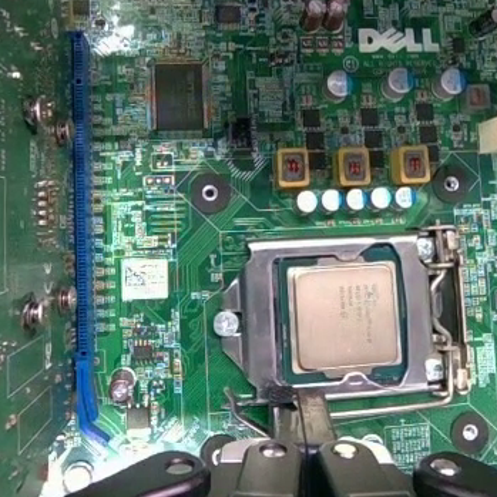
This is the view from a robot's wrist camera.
Q1. At a 7 cm opening, is the small square silver-topped cpu too wide for the gripper fingers?
A: Yes
B: No
A1. B

Q2. Left or right: in which direction does the small square silver-topped cpu need to move to be horizontally centred, with the camera kept still?
A: left
B: right
A2. A

